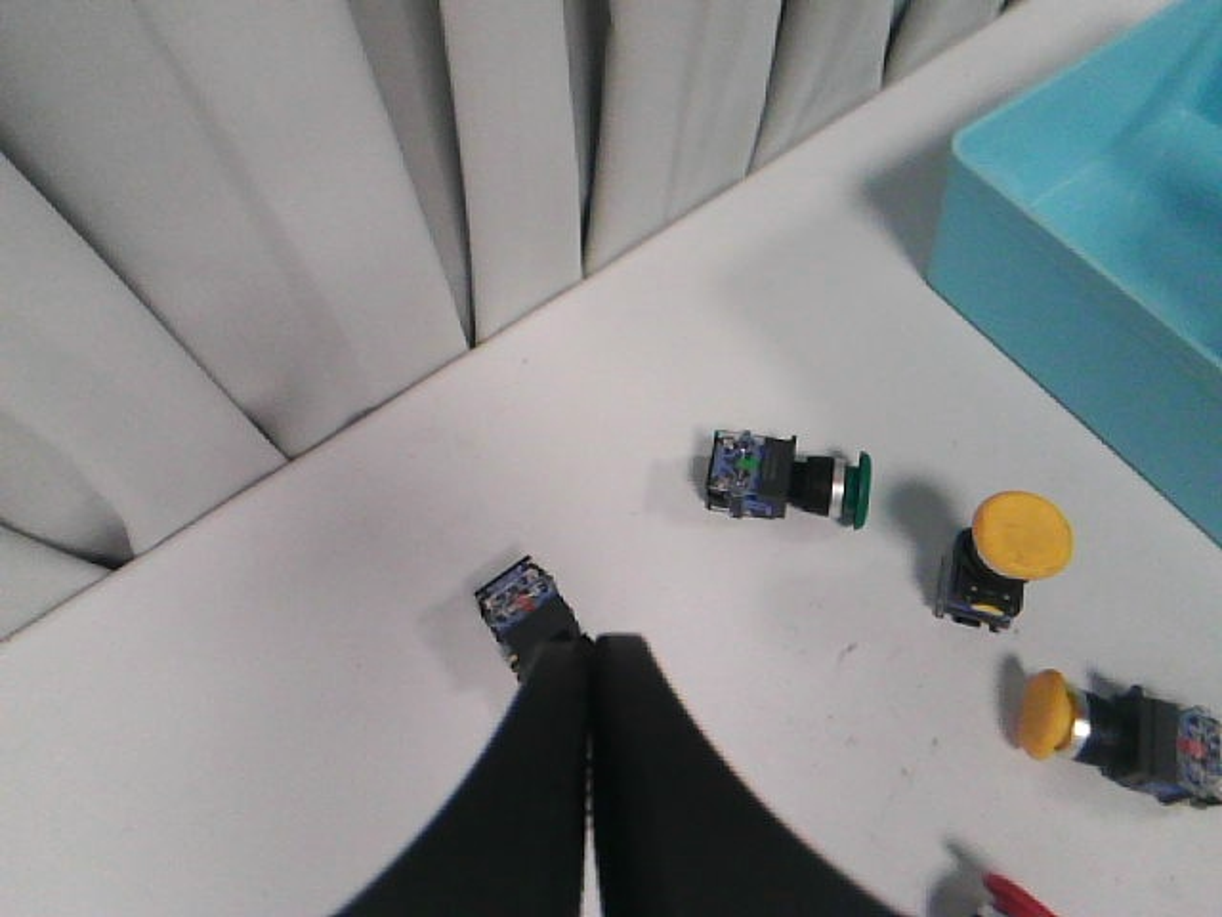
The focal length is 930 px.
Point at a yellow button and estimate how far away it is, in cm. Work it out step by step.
Position in the image: (1020, 530)
Edges: (972, 535), (1072, 535)
Size in the image = 1072 - 972 = 100 px
Physical size ~ 3.9 cm
Distance = focal length * physical size / size in the image = 930 * 3.9 / 100 = 36.3 cm
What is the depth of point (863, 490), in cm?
44.4
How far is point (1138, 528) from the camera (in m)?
0.46
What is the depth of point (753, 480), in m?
0.46
